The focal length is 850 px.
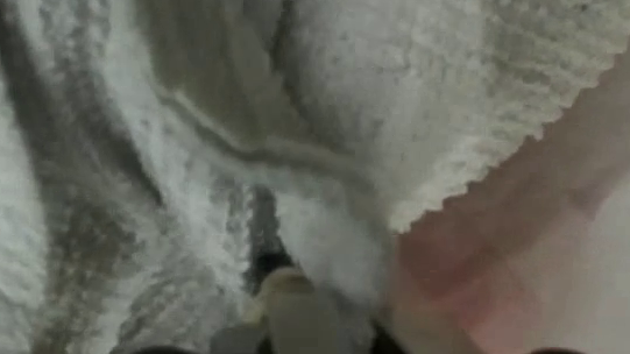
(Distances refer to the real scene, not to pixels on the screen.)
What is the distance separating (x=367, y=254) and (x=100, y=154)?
0.151 ft

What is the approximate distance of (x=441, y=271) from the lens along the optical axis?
0.24 m

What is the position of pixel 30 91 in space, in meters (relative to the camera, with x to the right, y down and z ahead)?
(-0.046, -0.014, 0.134)

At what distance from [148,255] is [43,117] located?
1.21 inches

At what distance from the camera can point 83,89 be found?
0.13m

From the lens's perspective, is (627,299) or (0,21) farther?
(627,299)

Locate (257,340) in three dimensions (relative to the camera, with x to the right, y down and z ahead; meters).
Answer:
(-0.009, 0.025, 0.130)

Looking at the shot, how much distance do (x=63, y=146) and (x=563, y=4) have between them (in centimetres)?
8.8

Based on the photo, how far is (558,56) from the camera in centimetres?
16.0

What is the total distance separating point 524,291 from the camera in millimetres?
244

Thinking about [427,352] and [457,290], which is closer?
[427,352]

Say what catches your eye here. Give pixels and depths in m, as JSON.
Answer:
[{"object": "cloth", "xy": [151, 73], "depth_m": 0.129}]

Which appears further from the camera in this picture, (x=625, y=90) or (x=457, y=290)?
(x=457, y=290)

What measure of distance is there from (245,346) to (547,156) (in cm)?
11.7

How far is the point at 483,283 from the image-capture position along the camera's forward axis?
0.796ft

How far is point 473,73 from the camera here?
0.15m

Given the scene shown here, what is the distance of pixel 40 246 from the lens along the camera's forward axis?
139mm

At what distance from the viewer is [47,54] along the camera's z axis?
13.2cm
